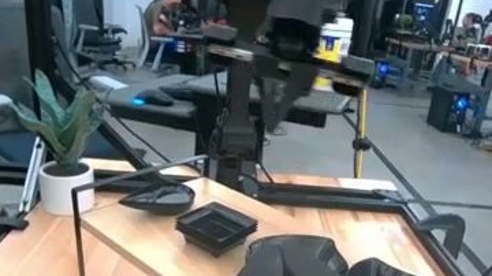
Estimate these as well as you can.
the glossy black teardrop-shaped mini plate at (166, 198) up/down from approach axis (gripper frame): 14 cm down
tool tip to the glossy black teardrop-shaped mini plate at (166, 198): 41 cm
